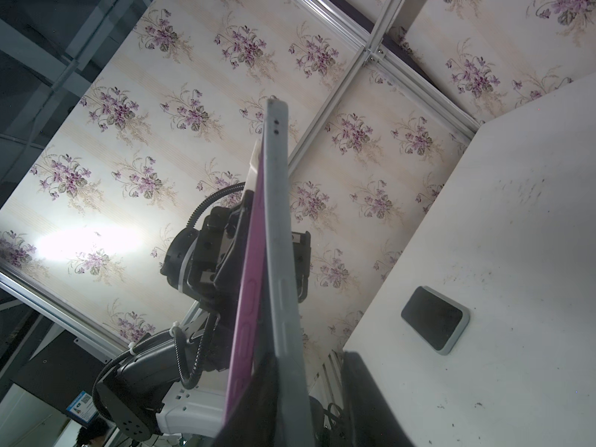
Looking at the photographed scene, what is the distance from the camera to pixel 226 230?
0.216 meters

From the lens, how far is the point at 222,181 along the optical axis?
722 mm

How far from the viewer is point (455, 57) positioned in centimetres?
62.7

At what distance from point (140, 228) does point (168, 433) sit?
1.576 ft

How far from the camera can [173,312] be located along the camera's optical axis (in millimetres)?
709

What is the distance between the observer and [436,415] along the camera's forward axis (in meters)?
0.335

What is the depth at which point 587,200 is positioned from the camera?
31.1 centimetres

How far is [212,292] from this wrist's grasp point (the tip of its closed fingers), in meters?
0.146

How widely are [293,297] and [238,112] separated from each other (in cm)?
73.0

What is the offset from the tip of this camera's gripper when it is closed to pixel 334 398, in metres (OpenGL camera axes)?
(0.082, -0.324, -0.480)

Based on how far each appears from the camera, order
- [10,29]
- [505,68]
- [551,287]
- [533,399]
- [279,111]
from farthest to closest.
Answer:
1. [10,29]
2. [505,68]
3. [551,287]
4. [533,399]
5. [279,111]

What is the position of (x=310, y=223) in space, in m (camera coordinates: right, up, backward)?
(0.040, 0.001, -0.735)

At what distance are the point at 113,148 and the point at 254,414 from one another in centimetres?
83.8

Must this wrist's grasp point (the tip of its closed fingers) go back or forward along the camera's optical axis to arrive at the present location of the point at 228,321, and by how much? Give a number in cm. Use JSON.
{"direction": "forward", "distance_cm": 20.3}

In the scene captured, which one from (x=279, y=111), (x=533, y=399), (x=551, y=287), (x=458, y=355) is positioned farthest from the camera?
(x=458, y=355)

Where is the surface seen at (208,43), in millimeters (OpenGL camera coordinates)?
(-250, 477, -715)

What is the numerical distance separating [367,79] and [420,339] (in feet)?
2.176

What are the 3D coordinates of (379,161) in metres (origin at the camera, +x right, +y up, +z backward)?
(0.246, 0.175, -0.741)

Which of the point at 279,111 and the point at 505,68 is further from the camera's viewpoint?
the point at 505,68

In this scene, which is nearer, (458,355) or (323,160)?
(458,355)

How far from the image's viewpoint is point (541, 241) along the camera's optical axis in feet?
1.108

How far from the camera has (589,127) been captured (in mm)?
369

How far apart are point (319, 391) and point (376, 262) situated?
361 mm

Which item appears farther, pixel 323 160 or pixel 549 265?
pixel 323 160

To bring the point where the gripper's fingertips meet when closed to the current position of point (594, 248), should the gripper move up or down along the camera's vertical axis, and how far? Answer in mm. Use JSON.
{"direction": "up", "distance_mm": 23}

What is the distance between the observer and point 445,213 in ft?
1.943

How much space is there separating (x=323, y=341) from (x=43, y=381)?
0.758 meters
